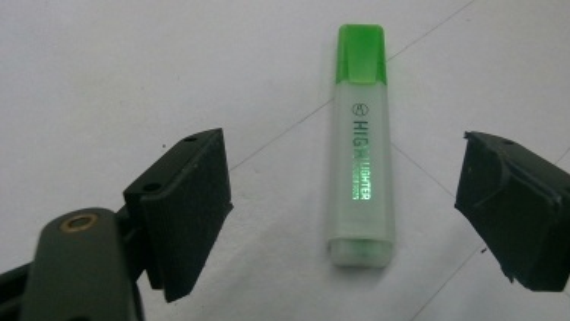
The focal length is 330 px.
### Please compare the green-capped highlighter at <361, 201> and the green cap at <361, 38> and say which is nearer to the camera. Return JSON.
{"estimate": "green-capped highlighter"}

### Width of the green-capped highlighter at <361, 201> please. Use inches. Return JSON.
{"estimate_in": 0.9}

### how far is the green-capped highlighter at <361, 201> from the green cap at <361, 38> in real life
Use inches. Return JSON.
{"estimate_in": 3.5}

